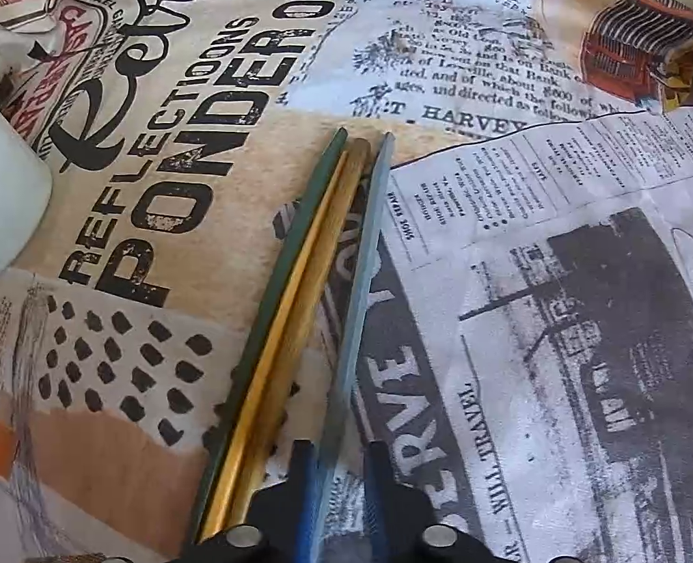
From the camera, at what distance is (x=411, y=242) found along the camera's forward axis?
15.0cm

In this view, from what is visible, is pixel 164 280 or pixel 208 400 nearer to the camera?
pixel 208 400

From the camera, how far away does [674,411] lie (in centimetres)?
11.0

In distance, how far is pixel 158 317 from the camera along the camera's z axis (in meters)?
0.149

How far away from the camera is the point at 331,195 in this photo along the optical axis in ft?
0.523

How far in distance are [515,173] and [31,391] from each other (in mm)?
225

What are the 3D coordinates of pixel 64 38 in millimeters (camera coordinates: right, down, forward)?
(-271, -258, 300)

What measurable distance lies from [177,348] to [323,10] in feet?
0.753

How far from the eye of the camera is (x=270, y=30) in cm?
23.1

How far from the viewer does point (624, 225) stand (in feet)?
0.472

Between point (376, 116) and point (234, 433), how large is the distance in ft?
0.474

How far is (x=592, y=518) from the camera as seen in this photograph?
0.101 metres

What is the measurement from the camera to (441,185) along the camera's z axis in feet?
0.528

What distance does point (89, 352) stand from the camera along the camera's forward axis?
0.146 m

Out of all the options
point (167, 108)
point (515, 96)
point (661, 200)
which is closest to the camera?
point (661, 200)

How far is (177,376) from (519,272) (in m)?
0.125

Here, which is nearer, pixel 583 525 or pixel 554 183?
pixel 583 525

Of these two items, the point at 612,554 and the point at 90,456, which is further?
the point at 90,456

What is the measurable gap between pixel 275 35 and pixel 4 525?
298 mm

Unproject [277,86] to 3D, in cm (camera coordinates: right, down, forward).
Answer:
(-3.4, -10.2, 20.1)

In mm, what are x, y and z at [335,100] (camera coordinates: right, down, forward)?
(-4, -87, 190)

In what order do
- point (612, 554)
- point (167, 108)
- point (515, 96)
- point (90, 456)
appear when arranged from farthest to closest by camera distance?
point (167, 108) → point (515, 96) → point (90, 456) → point (612, 554)

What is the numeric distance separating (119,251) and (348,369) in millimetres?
114
